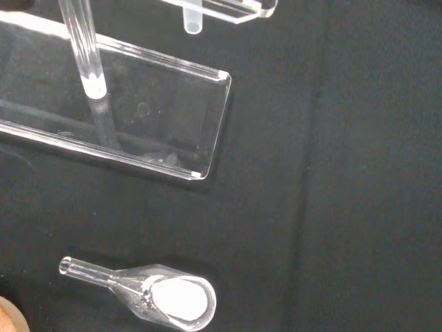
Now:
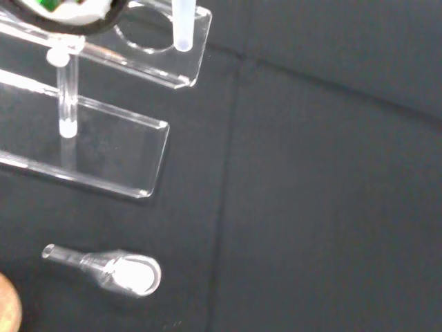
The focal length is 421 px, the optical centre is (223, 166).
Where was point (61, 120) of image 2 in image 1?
[83, 74]
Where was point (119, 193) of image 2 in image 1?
[164, 176]
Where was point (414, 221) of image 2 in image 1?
out of view
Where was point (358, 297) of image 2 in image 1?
out of view
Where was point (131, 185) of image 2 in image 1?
[180, 163]
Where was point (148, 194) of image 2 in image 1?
[202, 175]
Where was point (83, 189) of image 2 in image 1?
[116, 170]
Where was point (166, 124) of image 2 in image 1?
[226, 74]
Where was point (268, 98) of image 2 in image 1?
[374, 32]
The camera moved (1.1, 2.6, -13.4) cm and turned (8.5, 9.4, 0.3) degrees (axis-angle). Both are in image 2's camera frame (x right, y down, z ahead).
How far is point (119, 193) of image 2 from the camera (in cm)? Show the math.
In image 1: (164, 176)
Lens distortion: small
With the camera's turn undone = (164, 176) rotated by (-8.5, -9.4, -0.3) degrees = (90, 241)
Disparity in y = 241 - 193 = 48 px
Pixels from centre = 241 - 166 = 75 px
Depth = (focal length * move down - pixels from centre * move ahead) / disparity = (421 * 2.6 - 75 * (-13.4)) / 48 = (1094.6 - (-1005)) / 48 = 2099.6 / 48 = 43.7 cm
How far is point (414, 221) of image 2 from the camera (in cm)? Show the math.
In image 1: out of view, so can't triangulate
Depth by eye: about 55.3 cm
